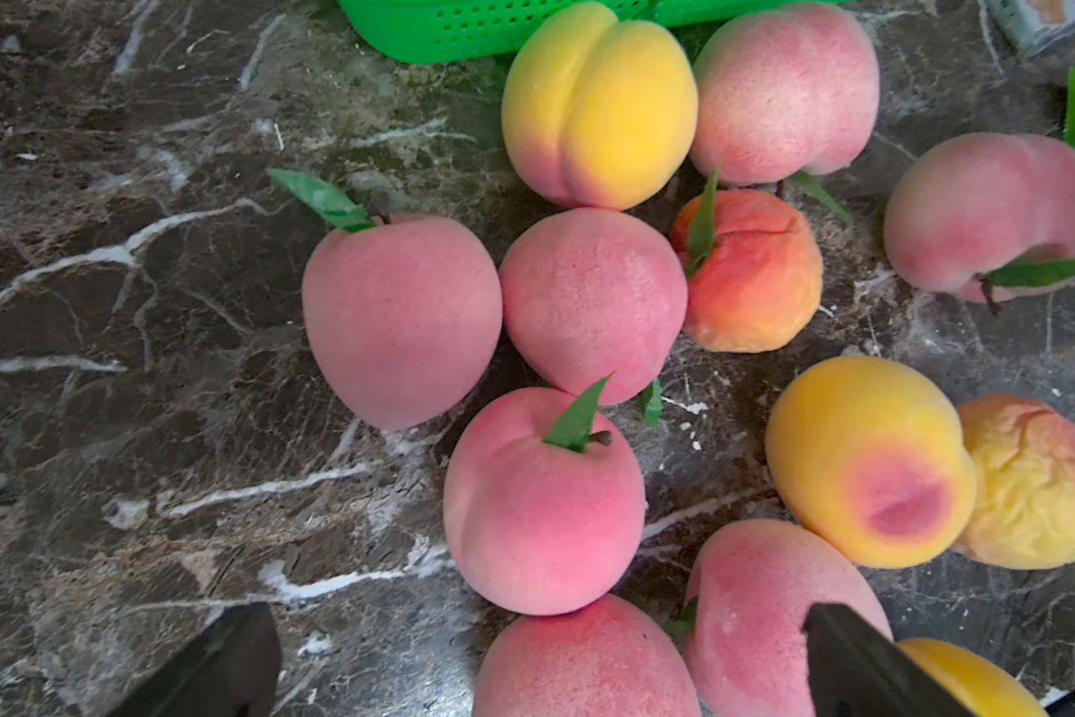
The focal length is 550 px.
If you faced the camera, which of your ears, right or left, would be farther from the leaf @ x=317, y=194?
Left
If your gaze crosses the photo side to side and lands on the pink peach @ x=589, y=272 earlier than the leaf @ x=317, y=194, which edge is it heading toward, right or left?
Left
